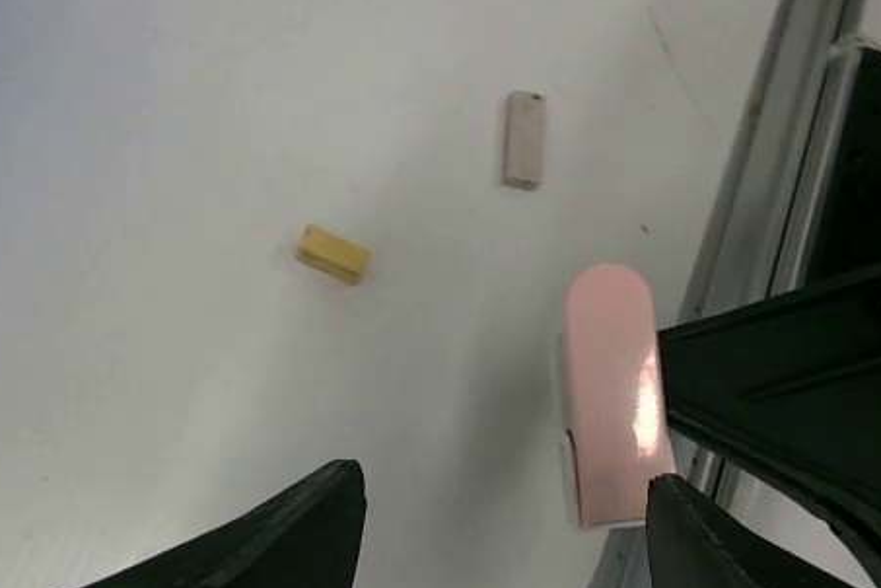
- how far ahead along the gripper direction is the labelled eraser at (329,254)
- About 20.4 centimetres, forward only.
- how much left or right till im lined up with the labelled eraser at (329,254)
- Something like 9.2 centimetres to the left.
